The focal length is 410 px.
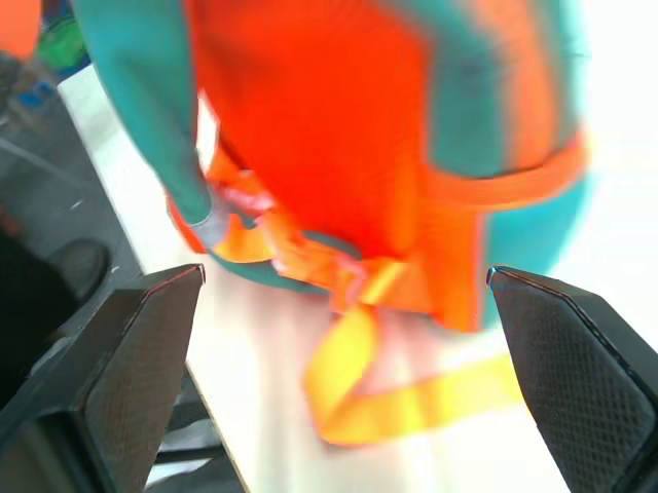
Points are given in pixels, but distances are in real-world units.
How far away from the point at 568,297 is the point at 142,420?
0.079m

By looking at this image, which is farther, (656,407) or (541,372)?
(541,372)

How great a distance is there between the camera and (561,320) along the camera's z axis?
0.073 metres

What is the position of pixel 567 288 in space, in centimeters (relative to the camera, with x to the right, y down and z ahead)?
(4.9, 0.8, 8.0)

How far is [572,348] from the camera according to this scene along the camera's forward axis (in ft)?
0.229

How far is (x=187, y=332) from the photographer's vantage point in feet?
0.307

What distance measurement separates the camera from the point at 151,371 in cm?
7.2

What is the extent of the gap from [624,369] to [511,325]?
3.5 centimetres

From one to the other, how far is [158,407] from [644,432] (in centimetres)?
7.9

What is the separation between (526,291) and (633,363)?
1.13 inches

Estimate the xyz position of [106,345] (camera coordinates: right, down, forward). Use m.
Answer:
(-0.033, 0.015, 0.062)

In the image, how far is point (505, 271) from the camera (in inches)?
3.93

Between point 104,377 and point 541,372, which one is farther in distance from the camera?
point 541,372

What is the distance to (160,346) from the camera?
7.7 cm

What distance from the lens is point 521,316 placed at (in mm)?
89

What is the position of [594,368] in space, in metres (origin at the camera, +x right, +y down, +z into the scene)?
(0.043, 0.020, 0.064)

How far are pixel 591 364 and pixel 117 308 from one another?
8.0 cm

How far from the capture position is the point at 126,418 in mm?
63

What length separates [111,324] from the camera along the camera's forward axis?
0.067 meters

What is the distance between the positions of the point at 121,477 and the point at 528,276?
0.289 ft
